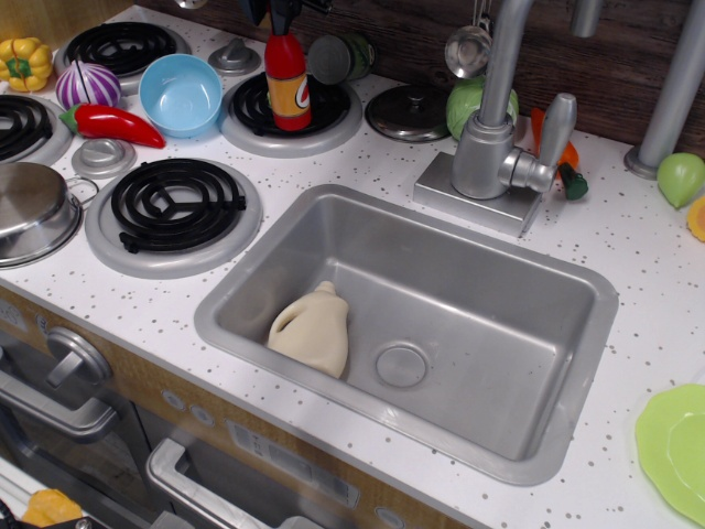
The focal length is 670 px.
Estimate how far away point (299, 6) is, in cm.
51.0
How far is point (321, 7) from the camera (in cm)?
47.1
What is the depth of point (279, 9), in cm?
48.2
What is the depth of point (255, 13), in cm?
51.4
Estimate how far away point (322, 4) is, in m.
0.470
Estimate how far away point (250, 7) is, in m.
0.501
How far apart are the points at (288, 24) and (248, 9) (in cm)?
3.4
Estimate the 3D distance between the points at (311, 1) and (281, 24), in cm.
3.9
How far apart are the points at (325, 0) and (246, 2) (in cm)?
6.8
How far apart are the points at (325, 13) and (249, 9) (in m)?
0.066
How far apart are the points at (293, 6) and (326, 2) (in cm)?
2.7
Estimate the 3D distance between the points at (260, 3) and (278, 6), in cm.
4.3
